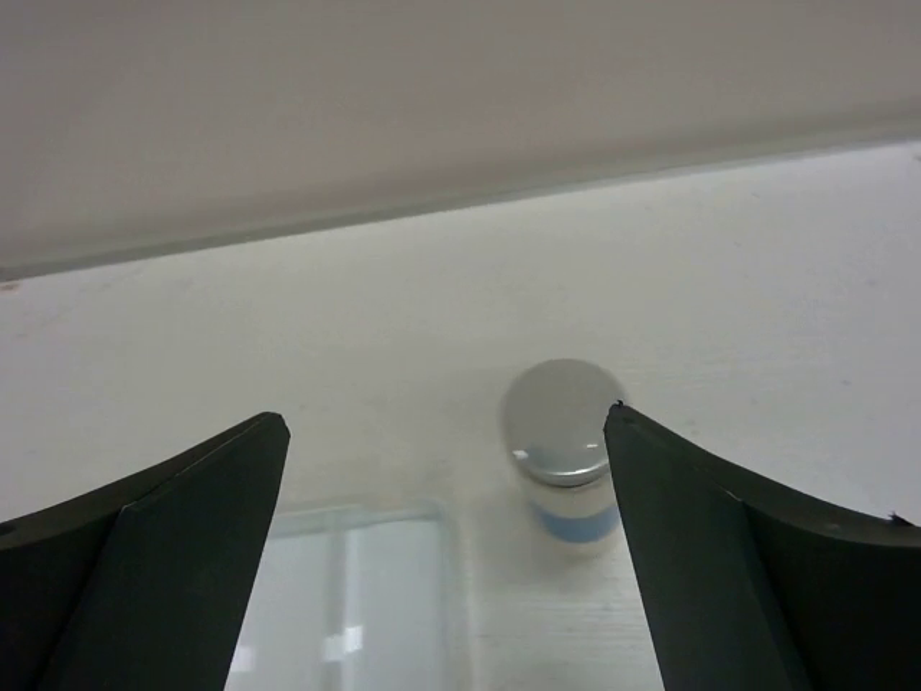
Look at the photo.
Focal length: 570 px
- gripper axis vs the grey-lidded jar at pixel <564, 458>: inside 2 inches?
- No.
